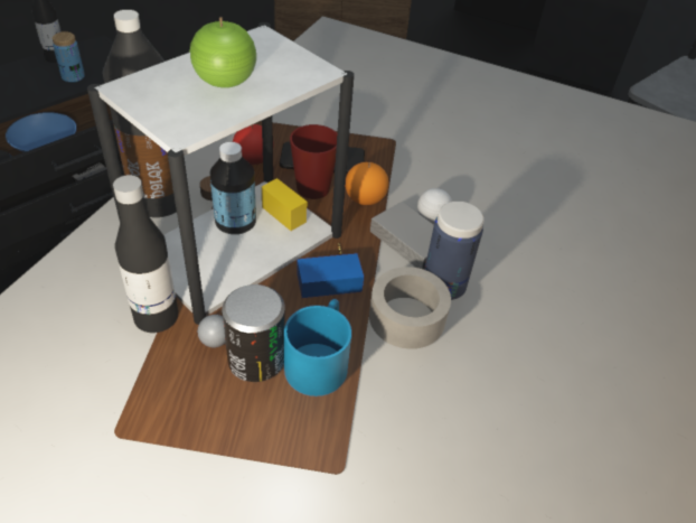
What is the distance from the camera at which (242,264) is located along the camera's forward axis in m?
0.974

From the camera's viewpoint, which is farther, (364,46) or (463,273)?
(364,46)

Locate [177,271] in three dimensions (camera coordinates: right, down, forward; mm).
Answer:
(-245, 14, 957)

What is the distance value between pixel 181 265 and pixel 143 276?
156 mm

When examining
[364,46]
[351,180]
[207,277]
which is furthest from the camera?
[364,46]

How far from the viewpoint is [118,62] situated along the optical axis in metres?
0.875

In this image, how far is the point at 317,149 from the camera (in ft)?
3.608

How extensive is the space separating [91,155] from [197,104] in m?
1.057

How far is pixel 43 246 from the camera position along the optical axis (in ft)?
6.536

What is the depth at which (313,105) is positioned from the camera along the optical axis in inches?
51.12

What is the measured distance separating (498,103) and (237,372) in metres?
0.818

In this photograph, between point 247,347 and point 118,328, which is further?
point 118,328

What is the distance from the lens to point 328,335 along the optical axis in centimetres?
87.1

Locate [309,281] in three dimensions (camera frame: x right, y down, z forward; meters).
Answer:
(-0.054, 0.028, 0.929)

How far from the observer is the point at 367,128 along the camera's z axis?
1.257 metres

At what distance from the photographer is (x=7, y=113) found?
1.710 m

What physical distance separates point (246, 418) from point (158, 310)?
0.183m
